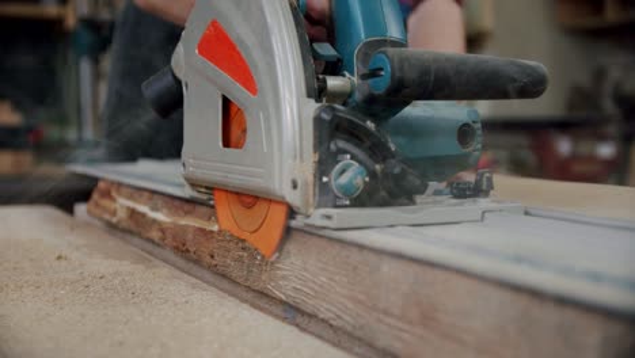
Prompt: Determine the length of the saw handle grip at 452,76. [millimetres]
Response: Estimated 122mm.

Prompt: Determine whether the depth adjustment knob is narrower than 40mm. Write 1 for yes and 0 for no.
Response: 1

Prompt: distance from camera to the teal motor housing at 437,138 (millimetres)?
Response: 762mm.

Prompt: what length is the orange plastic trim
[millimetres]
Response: around 61mm

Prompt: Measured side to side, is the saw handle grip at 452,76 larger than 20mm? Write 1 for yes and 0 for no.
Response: 1

